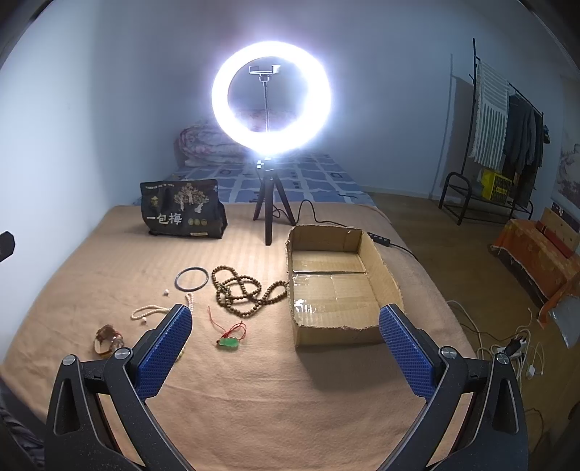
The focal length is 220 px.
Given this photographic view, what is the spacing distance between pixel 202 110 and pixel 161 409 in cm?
176.6

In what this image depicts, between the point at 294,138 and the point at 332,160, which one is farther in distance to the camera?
the point at 332,160

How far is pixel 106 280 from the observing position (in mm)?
377

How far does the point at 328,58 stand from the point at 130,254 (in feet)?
5.876

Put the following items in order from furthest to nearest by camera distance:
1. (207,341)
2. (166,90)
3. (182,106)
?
(182,106) → (166,90) → (207,341)

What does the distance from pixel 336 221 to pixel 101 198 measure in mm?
816

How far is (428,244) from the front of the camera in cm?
118.3

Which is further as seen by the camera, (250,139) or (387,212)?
(387,212)

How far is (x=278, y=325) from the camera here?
1.105 ft

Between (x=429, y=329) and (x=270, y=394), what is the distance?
0.293 meters

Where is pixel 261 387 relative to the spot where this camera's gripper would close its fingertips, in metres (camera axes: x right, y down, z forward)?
(-0.033, 0.157, 0.118)

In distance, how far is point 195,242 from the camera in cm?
52.8

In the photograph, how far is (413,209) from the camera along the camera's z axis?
1.617 meters

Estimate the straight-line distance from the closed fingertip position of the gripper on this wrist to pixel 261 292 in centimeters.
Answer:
27.9

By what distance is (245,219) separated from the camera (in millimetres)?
636

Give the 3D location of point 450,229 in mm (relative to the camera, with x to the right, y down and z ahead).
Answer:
(1265, -88, 1368)

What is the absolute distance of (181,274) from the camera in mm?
425

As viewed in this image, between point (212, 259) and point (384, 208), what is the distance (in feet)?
4.814

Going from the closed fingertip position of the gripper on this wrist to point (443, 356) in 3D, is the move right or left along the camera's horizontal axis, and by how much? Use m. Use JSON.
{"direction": "right", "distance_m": 0.058}

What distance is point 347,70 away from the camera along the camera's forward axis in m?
1.311

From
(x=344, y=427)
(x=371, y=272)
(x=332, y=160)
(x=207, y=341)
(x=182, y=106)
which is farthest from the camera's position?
(x=332, y=160)

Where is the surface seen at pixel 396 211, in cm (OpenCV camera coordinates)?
(85.1, -22.8, 156.3)

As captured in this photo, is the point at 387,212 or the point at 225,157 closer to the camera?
the point at 225,157

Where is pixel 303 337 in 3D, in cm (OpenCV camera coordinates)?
(2.3, 12.8, 27.7)

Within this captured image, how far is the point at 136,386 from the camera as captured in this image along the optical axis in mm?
53

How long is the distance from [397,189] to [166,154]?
189.9 centimetres

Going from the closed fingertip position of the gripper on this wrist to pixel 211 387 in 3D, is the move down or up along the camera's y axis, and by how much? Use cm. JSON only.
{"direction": "down", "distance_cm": 15.9}
